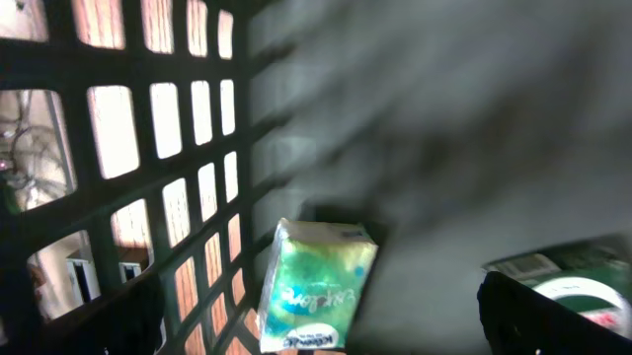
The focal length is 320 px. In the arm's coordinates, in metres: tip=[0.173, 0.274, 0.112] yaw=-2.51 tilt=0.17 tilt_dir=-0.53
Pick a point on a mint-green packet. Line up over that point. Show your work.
Mint-green packet: pixel (323, 251)
Going straight down, the gripper lands at: (328, 187)
Error right in the image: about -0.002 m
Error up in the image: about -0.022 m
Image right, in the arm's axes = (cos(yaw), sin(yaw)) = (cos(-2.51), sin(-2.51)) = (-0.807, -0.590)
Image up, in the arm's axes = (-sin(yaw), cos(yaw)) = (0.590, -0.807)
Move = error right * image right + error up * image up = -0.002 * (-0.807, -0.590) + (-0.022) * (0.590, -0.807) = (-0.011, 0.019) m
Goal = tip + move = (0.173, 0.274) + (-0.011, 0.019) = (0.162, 0.293) m
Length of the move = sqrt((-0.011)^2 + 0.019^2) = 0.022 m
Already lined up (within 0.02 m)? 0.022 >= 0.02, so no
